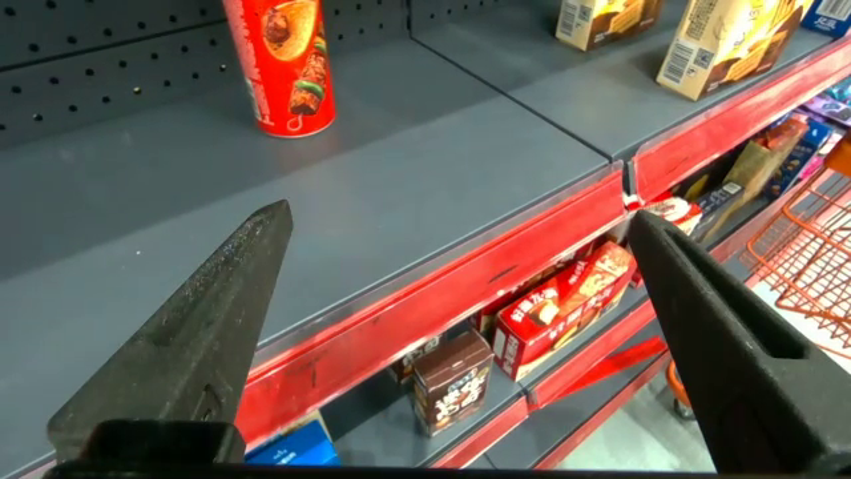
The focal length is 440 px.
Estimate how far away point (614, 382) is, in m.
1.010
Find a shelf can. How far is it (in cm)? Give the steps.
Pixel: (283, 67)
Edge pixels: (244, 71), (328, 60)
Apparent size = √((328 - 244)² + (71 - 60)²) = 85 px
True size ≈ 6.0 cm
Depth = focal length × true size / apparent size = 440 × 6.0 / 85 = 31.1 cm
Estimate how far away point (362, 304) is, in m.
0.243
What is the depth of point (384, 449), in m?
0.578
